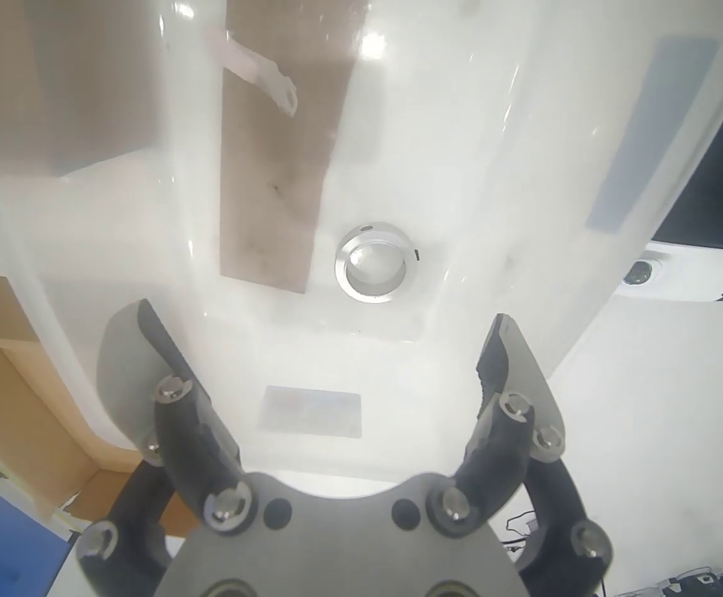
- I'm trying to figure out if the surface at 332,276 or the brown cardboard strip at 282,158 is closer to the camera. Which?
- the brown cardboard strip at 282,158
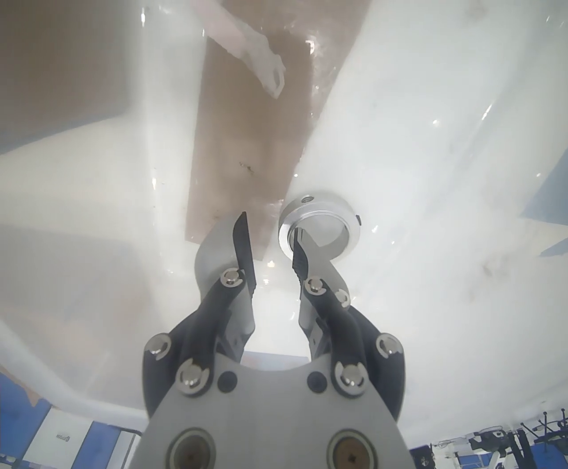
- I'm trying to figure out if the surface at 379,356 or the pale plastic spanner at 257,45 is closer to the camera. Which?
- the surface at 379,356
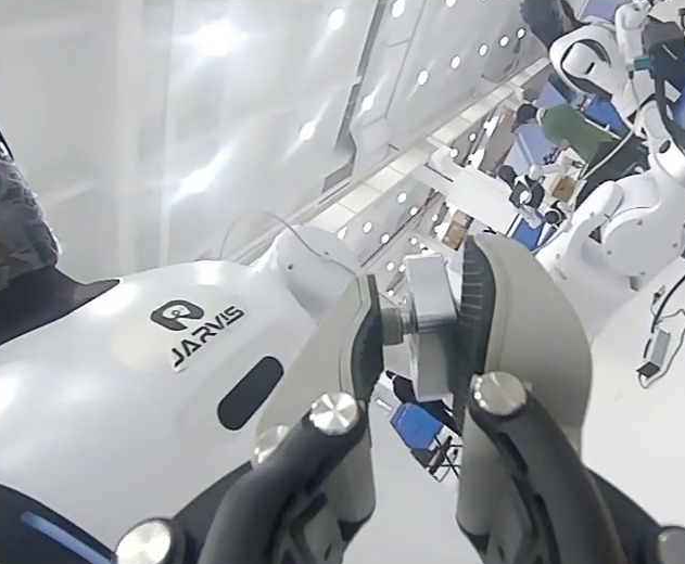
- I'm trying to figure out if the surface at 148,179 or the surface at 538,549 is closer to the camera. Which?
- the surface at 538,549
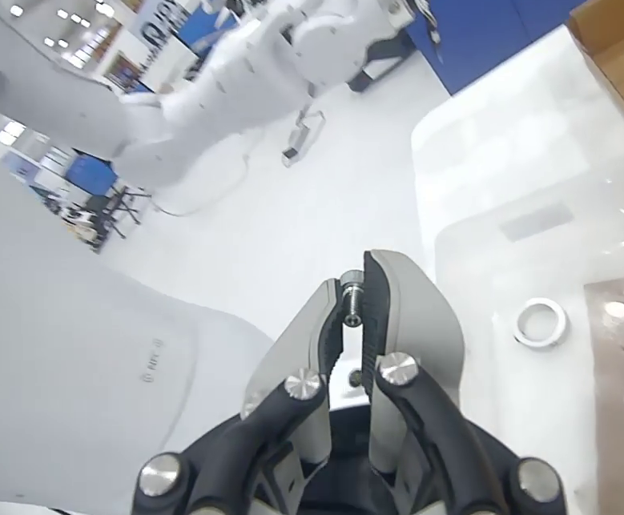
- I'm trying to figure out if the surface at 127,5 or the surface at 307,351 is closer to the camera. Which?
- the surface at 307,351
